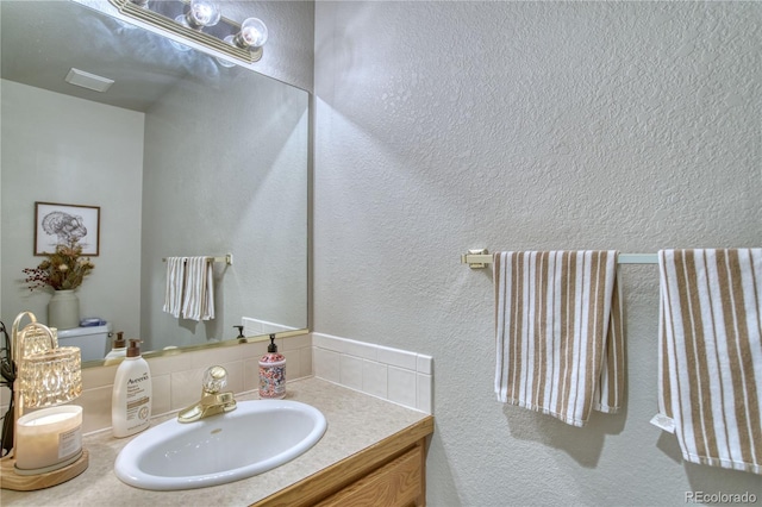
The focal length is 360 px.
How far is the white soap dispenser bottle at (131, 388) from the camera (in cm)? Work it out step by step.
Edges: (133, 339), (129, 436)
Actual size ~ 24.9 cm
Apparent size = sqrt((133 - 129)**2 + (436 - 339)**2) = 97 px
Depth = focal length * actual size / apparent size = 360 * 24.9 / 97 = 92.4 cm
